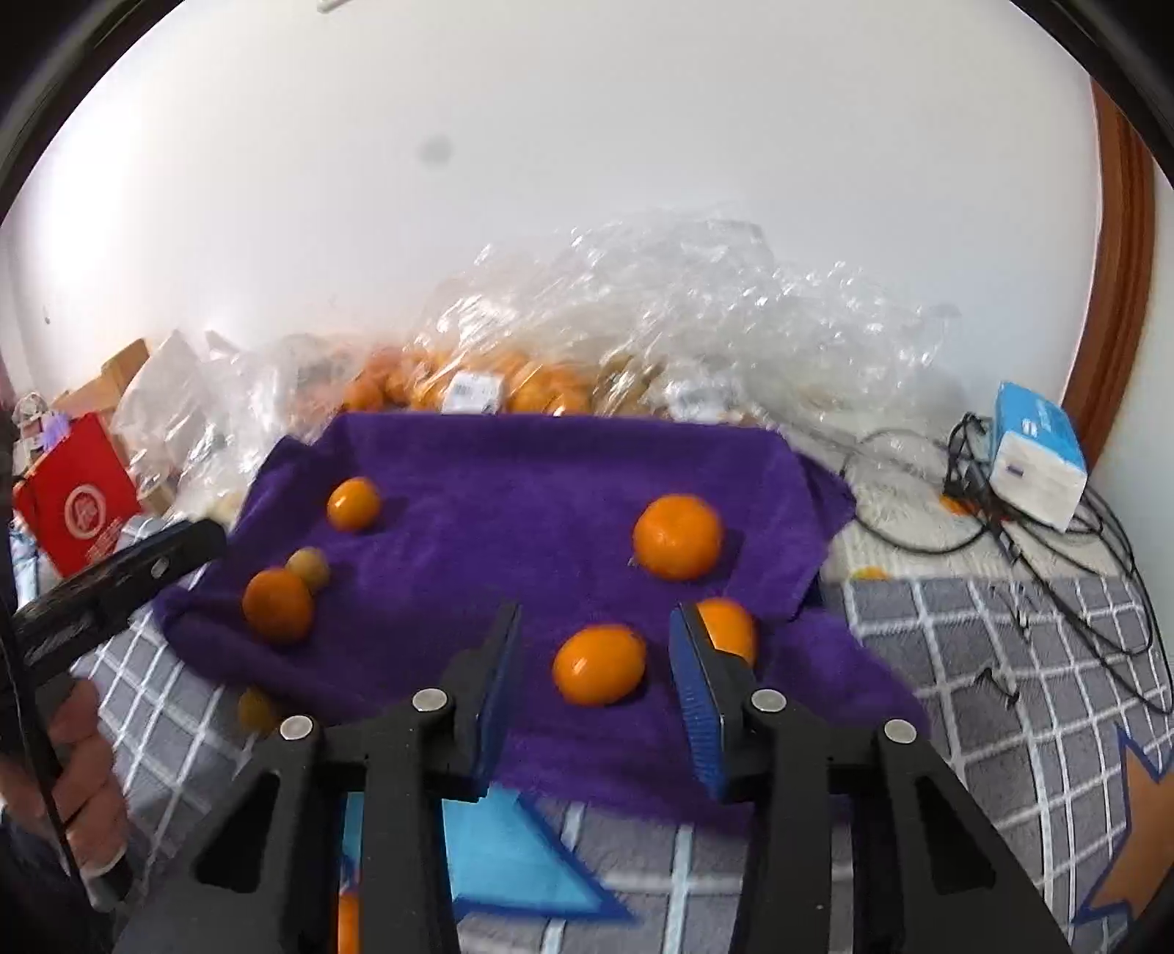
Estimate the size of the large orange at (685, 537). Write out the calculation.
True size: about 4.3 cm
Opposite edges: (632, 537), (722, 537)
Apparent size = 722 - 632 = 90 px
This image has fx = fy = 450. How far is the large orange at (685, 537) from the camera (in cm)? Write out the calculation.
Depth = focal length * true size / apparent size = 450 * 4.3 / 90 = 21.5 cm
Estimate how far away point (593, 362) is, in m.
0.352
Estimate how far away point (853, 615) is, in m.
0.198
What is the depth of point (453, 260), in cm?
38.3
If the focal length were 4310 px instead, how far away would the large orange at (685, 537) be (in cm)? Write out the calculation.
Depth = focal length * true size / apparent size = 4310 * 4.3 / 90 = 205.9 cm
